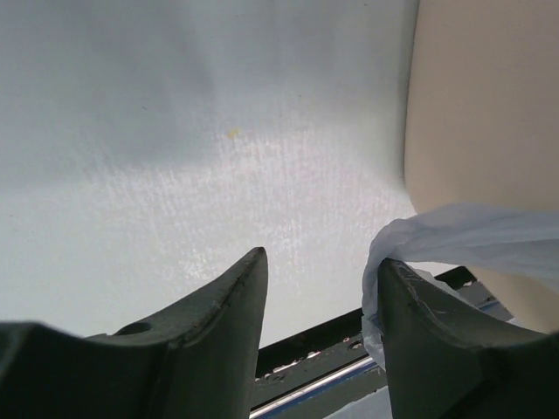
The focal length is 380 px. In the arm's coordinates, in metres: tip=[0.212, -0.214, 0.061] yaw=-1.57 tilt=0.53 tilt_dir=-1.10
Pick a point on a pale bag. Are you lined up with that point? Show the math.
Pale bag: at (546, 237)
Where the gripper would land: (271, 188)
Offset right in the picture ≈ 0.052 m
Offset up in the picture ≈ 0.028 m, ignoring height (the point only appears below the landing spot because of the viewpoint)
Picture right, in the arm's axes = (cos(yaw), sin(yaw)) = (cos(-1.57), sin(-1.57)) = (0.001, -1.000)
Picture up, in the arm's axes = (-sin(yaw), cos(yaw)) = (1.000, 0.001)
Move = offset right × picture right + offset up × picture up = 0.052 × (0.001, -1.000) + 0.028 × (1.000, 0.001) = (0.028, -0.052) m
Target = tip + move = (0.212, -0.214) + (0.028, -0.052) = (0.240, -0.266) m
Length of the move = √(0.028² + (-0.052)²) = 0.059 m
Lined up (within 0.02 m)? 0.059 ≥ 0.02, so no
